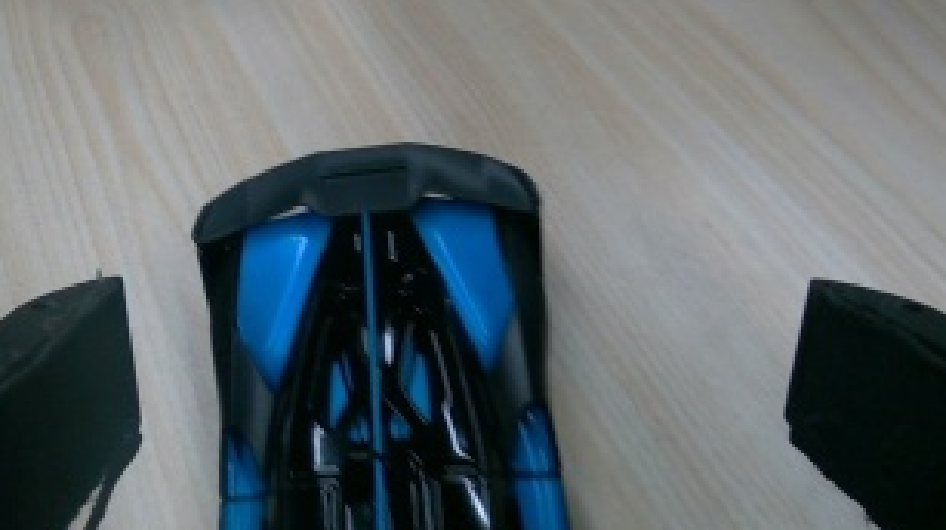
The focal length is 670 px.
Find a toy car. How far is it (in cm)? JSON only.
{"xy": [392, 519], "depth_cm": 11.4}
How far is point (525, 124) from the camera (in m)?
0.175
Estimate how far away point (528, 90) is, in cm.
17.9
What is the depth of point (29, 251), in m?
0.171
